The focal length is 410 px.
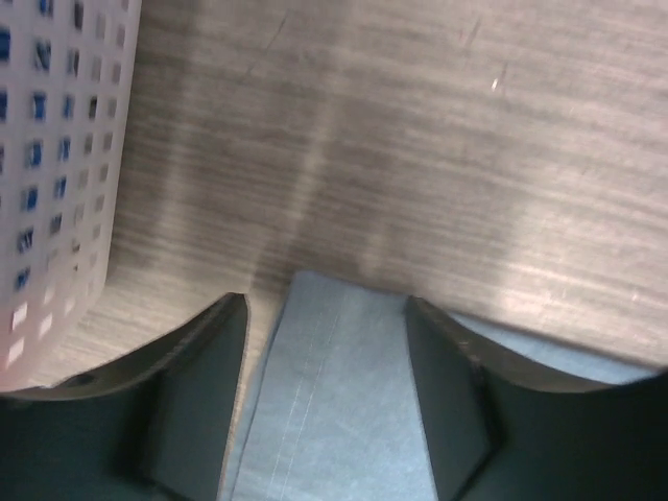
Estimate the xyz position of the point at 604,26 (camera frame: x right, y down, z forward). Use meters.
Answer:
(0.084, -0.070, 0.126)

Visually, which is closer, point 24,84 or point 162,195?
point 24,84

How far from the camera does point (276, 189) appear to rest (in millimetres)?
151

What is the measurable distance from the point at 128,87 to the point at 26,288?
0.242 ft

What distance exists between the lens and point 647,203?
0.447 ft

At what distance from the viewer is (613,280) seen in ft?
0.47

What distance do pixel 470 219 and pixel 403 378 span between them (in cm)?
6.8

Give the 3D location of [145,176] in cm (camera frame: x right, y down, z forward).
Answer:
(-7.2, -2.9, 15.6)

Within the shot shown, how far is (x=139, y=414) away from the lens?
66 millimetres

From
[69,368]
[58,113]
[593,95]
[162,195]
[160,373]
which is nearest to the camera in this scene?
[160,373]

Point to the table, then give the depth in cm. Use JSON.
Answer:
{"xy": [418, 125], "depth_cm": 13.9}

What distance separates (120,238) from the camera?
16.3cm

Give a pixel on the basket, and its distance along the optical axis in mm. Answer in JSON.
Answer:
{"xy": [52, 157], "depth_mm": 100}

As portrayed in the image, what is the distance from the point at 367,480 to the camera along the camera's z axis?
0.18 m

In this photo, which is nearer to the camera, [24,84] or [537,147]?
[24,84]

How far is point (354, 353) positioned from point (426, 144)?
84 mm

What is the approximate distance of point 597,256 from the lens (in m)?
0.14

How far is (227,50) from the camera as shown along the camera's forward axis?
0.462 feet

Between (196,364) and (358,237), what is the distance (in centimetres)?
7.7
